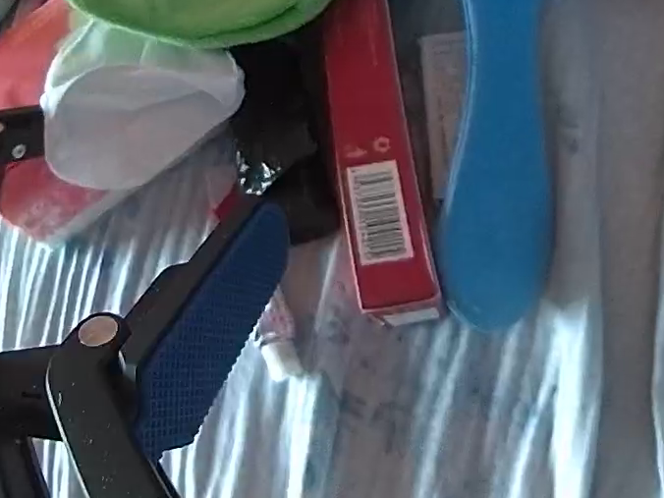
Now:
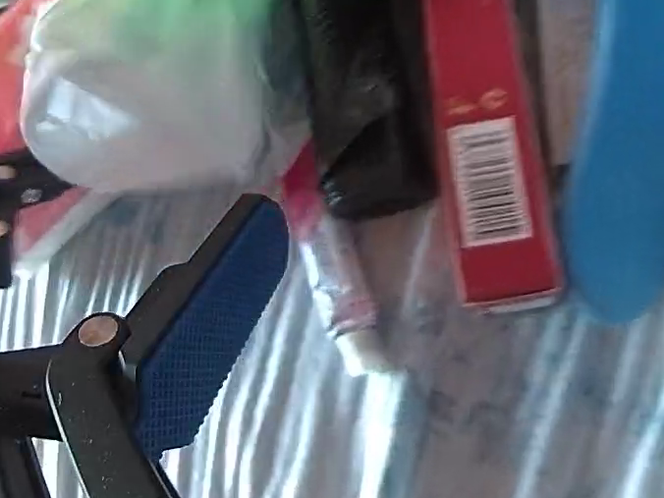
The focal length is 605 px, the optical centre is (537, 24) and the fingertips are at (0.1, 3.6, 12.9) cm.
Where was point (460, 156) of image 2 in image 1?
[355, 191]
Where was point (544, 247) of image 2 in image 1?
[424, 265]
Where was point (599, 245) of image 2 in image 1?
[474, 265]
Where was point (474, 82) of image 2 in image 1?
[366, 130]
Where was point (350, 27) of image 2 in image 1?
[263, 84]
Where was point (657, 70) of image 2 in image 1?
[519, 118]
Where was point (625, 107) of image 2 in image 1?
[488, 150]
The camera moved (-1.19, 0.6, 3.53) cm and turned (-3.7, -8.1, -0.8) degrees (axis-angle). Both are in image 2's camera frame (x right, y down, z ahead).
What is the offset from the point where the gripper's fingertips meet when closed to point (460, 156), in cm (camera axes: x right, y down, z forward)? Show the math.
In image 1: (355, 191)
Lens distortion: too large to triangulate
Depth by eye ≈ 16.1 cm
Right of the camera = (x - centre x) * depth / focal length = (460 - 537) * 16.1 / 605 = -2.0 cm
Down from the camera = (y - centre y) * depth / focal length = (156 - 24) * 16.1 / 605 = 3.5 cm
Offset = (right, down, depth) - fingertips = (-2.0, 3.5, 16.1) - (0.1, 3.6, 12.9) = (-2.1, -0.1, 3.2) cm
Would the fingertips close on that exact spot? no
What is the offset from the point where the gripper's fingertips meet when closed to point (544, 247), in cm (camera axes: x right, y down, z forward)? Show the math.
In image 1: (424, 265)
Lens distortion: too large to triangulate
Depth by eye ≈ 14.7 cm
Right of the camera ≈ 0.2 cm
Down from the camera ≈ 5.7 cm
Offset = (right, down, depth) - fingertips = (0.2, 5.7, 14.7) - (0.1, 3.6, 12.9) = (0.1, 2.1, 1.8) cm
Would the fingertips close on that exact spot? no
